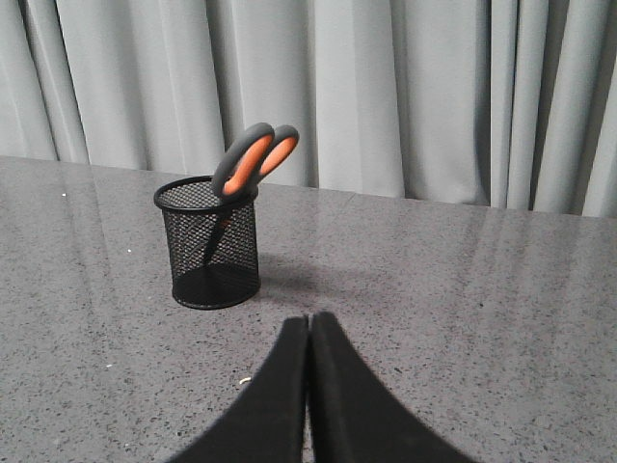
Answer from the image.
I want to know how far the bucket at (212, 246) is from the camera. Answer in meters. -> 0.393
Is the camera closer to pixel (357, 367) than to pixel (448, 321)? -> yes
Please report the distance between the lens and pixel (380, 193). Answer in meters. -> 0.692
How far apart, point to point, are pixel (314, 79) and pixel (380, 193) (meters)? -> 0.191
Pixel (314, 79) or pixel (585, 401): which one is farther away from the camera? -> pixel (314, 79)
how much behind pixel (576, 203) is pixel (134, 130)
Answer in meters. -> 0.184
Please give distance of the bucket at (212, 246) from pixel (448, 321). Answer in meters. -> 0.205
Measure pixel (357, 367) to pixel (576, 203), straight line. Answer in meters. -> 0.627
